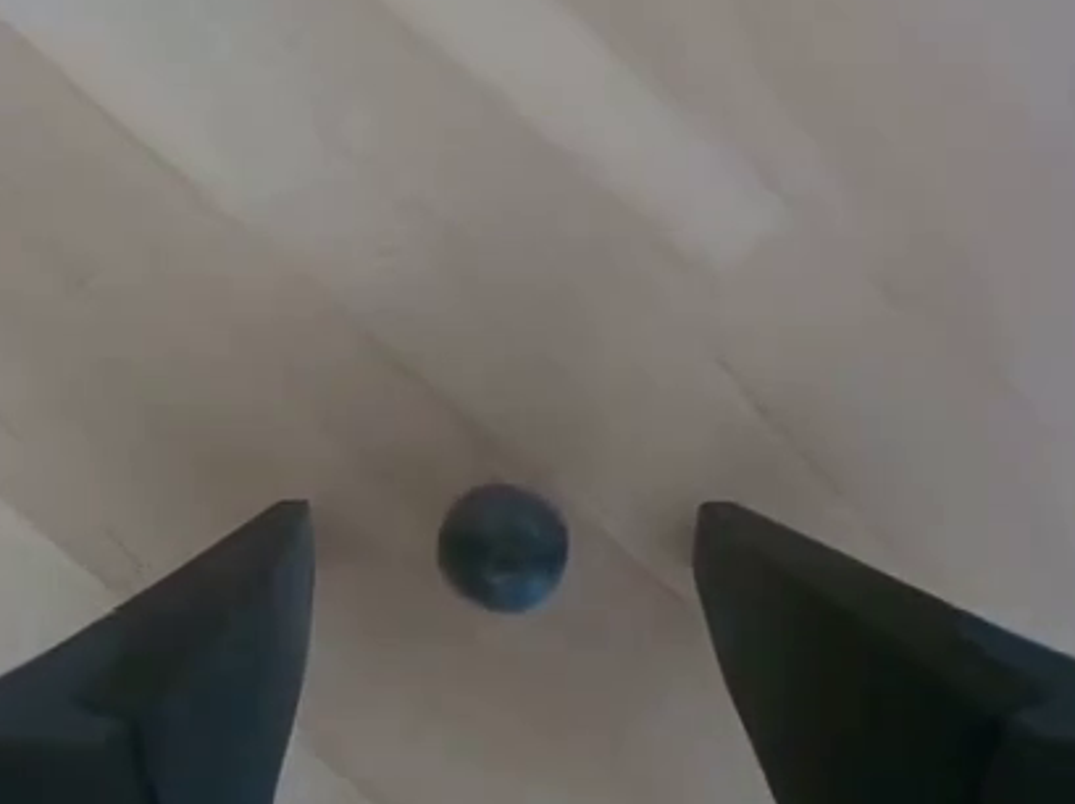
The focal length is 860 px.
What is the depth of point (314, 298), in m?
0.108
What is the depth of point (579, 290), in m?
0.108
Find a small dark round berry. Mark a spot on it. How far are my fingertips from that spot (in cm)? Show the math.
Where the fingertips would meet: at (523, 556), depth ≈ 10.9 cm
Small dark round berry: at (500, 555), depth ≈ 10.8 cm
Ahead = object depth − fingertip depth = 10.8 − 10.9 = -0.1 cm
Right of the fingertips ≈ -0.3 cm
Down from the fingertips ≈ 0.0 cm
Distance = √(ahead² + right² + down²) = √((-0.1)² + (-0.3)² + 0.0²) = 0.3 cm
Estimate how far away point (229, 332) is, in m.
0.109
